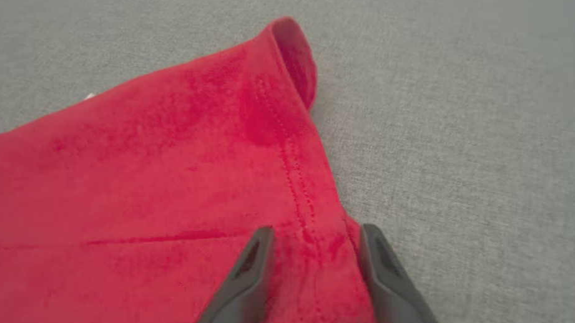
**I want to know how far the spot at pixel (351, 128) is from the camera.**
About 14.3 cm.

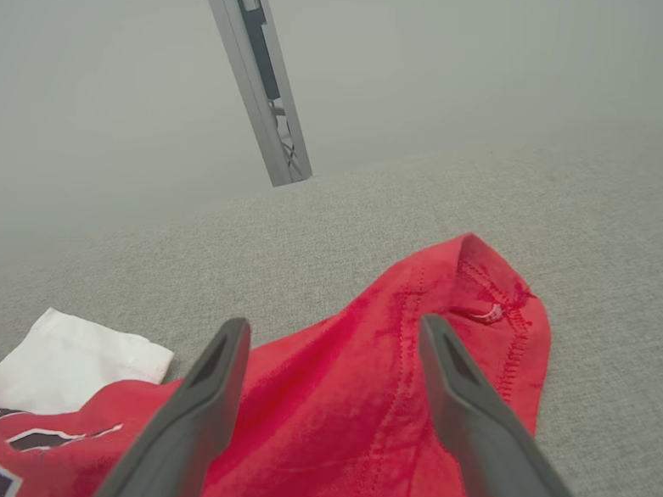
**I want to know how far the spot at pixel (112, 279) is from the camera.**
About 30.3 cm.

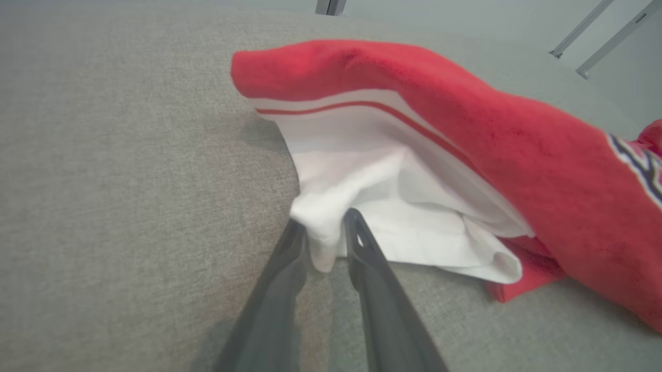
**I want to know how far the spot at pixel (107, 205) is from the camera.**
About 9.9 cm.

